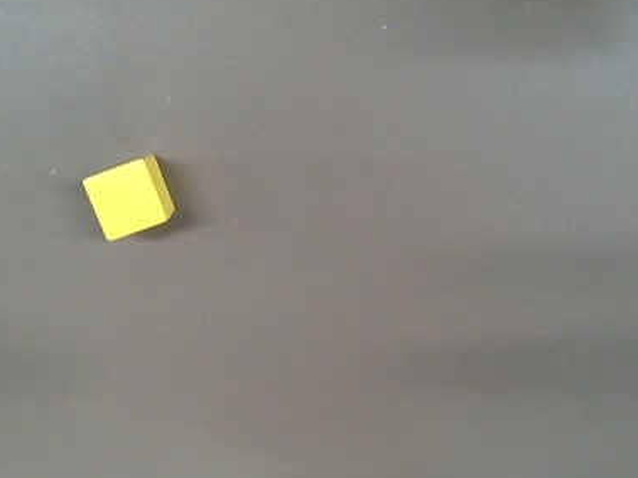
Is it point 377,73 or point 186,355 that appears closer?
point 377,73

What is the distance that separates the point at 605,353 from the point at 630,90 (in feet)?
0.714

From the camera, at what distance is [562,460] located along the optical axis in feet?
1.951

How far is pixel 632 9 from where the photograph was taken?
0.516m

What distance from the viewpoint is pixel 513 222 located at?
54.6 centimetres

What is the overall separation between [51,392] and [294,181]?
0.287 m

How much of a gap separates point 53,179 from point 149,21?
0.147m

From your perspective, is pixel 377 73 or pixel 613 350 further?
pixel 613 350

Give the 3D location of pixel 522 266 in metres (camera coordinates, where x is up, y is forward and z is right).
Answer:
(-0.023, 0.554, 0.167)

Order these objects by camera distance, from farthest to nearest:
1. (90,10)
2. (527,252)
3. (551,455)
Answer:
(551,455)
(527,252)
(90,10)

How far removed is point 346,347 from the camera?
56.3 cm

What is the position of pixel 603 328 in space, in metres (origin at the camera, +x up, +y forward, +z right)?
(-0.077, 0.569, 0.241)

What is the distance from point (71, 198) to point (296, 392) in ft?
0.829

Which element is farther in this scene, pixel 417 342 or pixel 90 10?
pixel 417 342

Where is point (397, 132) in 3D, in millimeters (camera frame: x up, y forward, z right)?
(83, 527, 61)

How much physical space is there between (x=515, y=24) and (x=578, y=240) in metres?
0.179

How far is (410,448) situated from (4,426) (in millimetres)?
372

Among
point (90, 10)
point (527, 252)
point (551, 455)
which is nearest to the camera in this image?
point (90, 10)

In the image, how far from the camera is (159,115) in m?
0.516

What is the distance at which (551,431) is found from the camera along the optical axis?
23.15 inches

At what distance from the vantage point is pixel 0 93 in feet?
1.659

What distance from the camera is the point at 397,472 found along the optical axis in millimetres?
590

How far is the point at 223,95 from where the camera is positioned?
515 millimetres
